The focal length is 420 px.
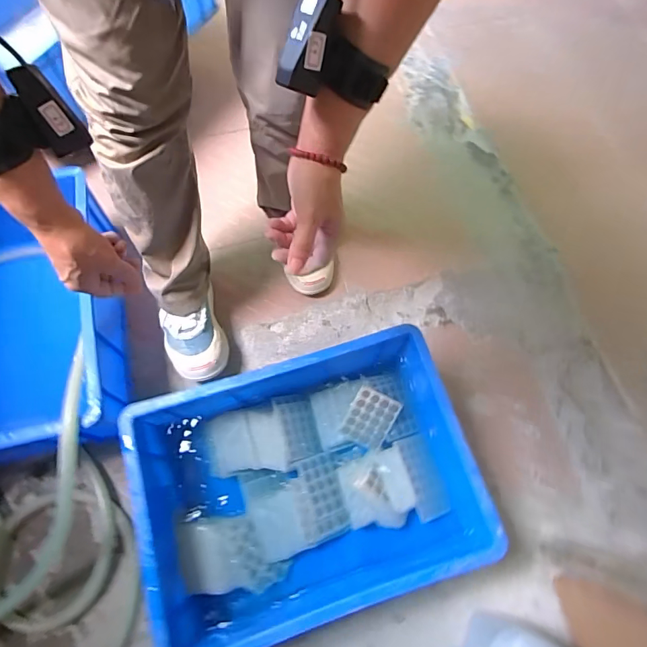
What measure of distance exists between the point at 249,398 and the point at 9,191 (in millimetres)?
464

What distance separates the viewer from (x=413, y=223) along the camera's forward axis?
37.78 inches

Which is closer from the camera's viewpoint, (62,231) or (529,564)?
(62,231)

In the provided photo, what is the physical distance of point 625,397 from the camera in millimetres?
840

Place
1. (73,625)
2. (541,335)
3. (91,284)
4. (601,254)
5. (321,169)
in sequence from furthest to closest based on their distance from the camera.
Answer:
(601,254) → (541,335) → (73,625) → (91,284) → (321,169)

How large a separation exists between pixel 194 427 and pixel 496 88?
1.350 m

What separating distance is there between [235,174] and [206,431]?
672 millimetres

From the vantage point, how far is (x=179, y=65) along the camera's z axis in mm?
502

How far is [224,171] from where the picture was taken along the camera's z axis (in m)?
1.067

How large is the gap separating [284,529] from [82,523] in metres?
0.339

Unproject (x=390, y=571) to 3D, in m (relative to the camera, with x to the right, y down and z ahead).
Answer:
(0.101, 0.372, 0.630)

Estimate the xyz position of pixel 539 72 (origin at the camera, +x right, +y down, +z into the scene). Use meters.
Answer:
(0.682, -0.792, 1.321)

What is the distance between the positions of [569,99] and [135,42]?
1.378m

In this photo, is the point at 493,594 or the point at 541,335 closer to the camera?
the point at 493,594

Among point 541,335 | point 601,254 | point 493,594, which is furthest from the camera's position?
point 601,254

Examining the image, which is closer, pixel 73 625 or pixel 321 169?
pixel 321 169

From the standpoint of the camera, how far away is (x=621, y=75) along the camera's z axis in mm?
1306

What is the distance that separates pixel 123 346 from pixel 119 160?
36.6cm

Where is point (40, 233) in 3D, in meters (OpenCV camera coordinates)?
(-0.262, -0.083, 0.387)

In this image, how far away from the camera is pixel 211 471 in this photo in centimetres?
69.2

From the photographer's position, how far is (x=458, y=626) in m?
0.667

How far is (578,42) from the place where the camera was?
1.312 meters

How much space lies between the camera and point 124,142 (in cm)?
52.3
